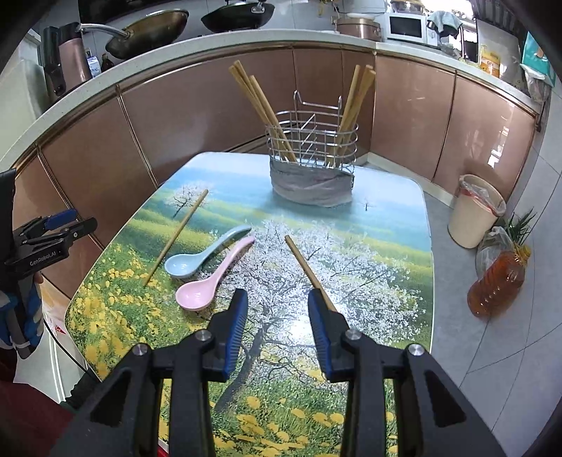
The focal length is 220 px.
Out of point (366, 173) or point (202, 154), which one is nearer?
point (366, 173)

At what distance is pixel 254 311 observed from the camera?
0.253 metres

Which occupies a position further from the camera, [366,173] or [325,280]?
[366,173]

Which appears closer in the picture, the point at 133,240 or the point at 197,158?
the point at 133,240

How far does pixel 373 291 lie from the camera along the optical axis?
24.9 centimetres

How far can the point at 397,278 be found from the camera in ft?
0.837

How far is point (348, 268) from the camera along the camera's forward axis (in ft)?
0.911

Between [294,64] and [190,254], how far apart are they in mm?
703

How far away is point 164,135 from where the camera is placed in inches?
18.77

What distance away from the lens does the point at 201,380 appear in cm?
5.5

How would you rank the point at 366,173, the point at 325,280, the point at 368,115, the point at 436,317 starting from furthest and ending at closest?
the point at 368,115
the point at 436,317
the point at 366,173
the point at 325,280

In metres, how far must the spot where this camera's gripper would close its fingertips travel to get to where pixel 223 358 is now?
0.065

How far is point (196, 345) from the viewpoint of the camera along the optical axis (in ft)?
0.229

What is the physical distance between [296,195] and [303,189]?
0.017m

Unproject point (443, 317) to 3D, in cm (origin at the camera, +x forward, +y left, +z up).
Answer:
(59.5, -62.8, -30.4)

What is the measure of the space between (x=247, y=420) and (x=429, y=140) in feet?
4.146

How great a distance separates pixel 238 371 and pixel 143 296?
0.189 metres

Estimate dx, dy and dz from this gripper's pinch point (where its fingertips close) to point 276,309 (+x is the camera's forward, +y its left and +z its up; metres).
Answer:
(0.122, 0.002, -0.052)

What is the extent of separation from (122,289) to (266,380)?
277mm

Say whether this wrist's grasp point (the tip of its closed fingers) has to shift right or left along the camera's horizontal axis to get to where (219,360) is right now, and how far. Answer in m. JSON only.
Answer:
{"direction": "left", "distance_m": 0.022}

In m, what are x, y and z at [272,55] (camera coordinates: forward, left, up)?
(0.505, 0.018, 0.579)

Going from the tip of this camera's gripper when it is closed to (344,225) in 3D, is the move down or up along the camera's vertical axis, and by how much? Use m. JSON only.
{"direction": "up", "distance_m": 0.055}

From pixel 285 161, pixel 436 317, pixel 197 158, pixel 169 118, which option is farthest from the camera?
pixel 436 317

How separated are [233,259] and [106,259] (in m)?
0.294

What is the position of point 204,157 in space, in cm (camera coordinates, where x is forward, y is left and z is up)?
(54.9, 20.5, 22.2)

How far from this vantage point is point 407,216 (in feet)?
1.069

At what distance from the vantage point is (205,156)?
21.73 inches
